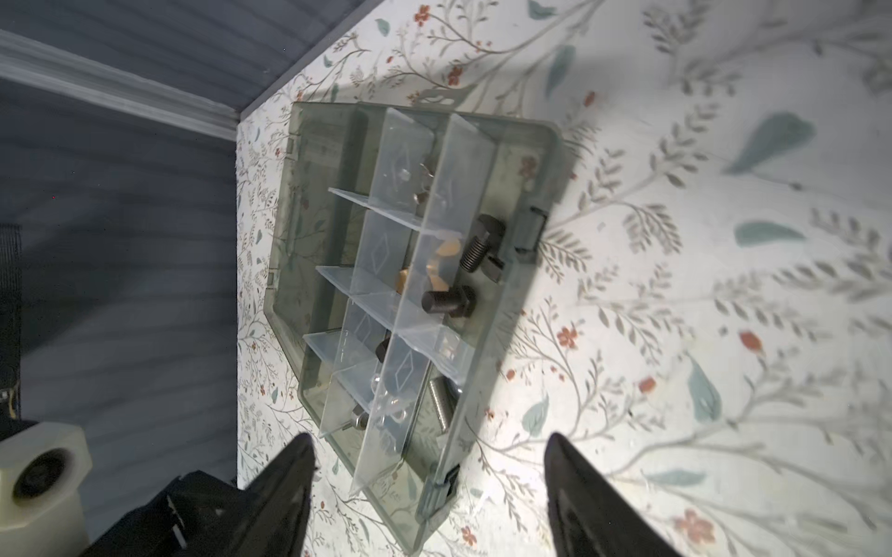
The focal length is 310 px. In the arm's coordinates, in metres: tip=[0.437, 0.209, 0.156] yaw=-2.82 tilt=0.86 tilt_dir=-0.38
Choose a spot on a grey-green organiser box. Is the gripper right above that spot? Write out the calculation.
Grey-green organiser box: at (530, 231)
Spot straight below the gripper: (574, 362)
Error right in the picture ≈ -0.009 m
Error up in the picture ≈ 0.076 m
Picture right, in the arm's axes = (cos(yaw), sin(yaw)) = (cos(-2.82), sin(-2.82)) = (-0.949, -0.316)
Picture up, in the arm's axes = (-sin(yaw), cos(yaw)) = (0.316, -0.949)
Move = error right * picture right + error up * picture up = -0.009 * (-0.949, -0.316) + 0.076 * (0.316, -0.949) = (0.033, -0.069) m
Goal = tip + move = (0.437, 0.209) + (0.033, -0.069) = (0.470, 0.140) m
Length of the move = sqrt(0.033^2 + (-0.069)^2) = 0.076 m
Lined up (within 0.02 m)? 0.076 >= 0.02, so no
